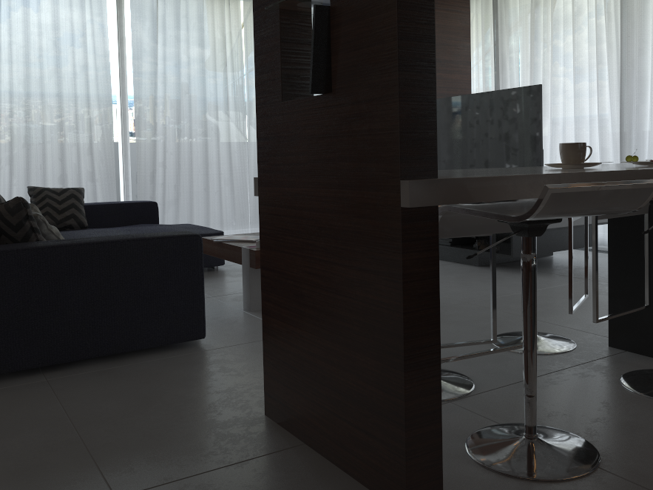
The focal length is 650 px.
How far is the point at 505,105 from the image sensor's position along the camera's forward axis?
182 inches

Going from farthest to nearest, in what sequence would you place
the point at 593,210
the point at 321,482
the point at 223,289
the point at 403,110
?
the point at 223,289, the point at 321,482, the point at 593,210, the point at 403,110

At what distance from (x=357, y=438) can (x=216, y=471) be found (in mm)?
393

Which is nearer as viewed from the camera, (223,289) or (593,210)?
(593,210)

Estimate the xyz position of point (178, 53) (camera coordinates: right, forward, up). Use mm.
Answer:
(-1386, 6009, 1792)

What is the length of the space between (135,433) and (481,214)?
48.0 inches

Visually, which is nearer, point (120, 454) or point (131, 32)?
point (120, 454)

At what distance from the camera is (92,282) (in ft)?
8.74

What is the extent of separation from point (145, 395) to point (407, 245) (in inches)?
51.9

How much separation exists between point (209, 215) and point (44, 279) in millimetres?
3807

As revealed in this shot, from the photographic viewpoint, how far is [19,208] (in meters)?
2.61

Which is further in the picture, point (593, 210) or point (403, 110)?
point (593, 210)

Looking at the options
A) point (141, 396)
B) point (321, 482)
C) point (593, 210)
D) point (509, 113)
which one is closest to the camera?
point (593, 210)

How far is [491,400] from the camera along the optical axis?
2.21m

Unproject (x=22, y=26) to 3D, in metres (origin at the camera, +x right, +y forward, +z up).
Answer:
(-2.55, 5.38, 1.83)

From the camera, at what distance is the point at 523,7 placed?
6060 mm

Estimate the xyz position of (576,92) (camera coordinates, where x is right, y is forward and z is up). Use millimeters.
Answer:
(2197, 5623, 1342)

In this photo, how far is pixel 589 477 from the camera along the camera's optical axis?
5.51ft

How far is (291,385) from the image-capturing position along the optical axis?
1961 mm

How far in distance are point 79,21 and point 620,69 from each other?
4641 millimetres

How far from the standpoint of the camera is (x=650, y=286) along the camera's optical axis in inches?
98.6

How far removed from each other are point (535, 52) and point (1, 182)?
486cm

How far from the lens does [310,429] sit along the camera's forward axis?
74.1 inches
